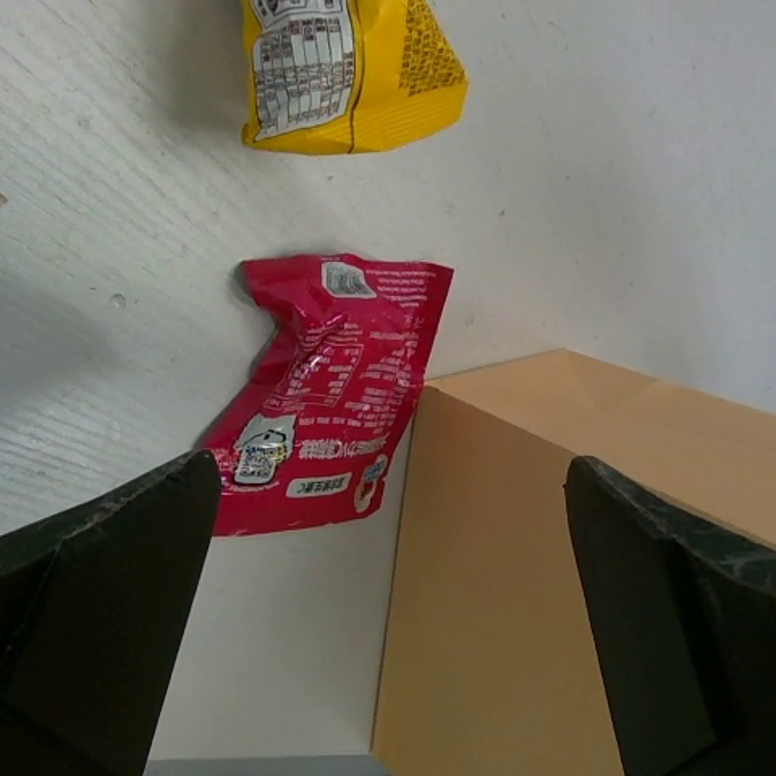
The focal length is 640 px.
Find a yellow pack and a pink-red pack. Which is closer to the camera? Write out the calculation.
Yellow pack: pixel (353, 76), depth ≈ 14.1 cm
Pink-red pack: pixel (303, 445), depth ≈ 21.2 cm
Comparison: 14.1 < 21.2
Answer: yellow pack
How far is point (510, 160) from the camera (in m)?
0.25
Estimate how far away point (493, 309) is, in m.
0.28
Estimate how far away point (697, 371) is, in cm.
48.1
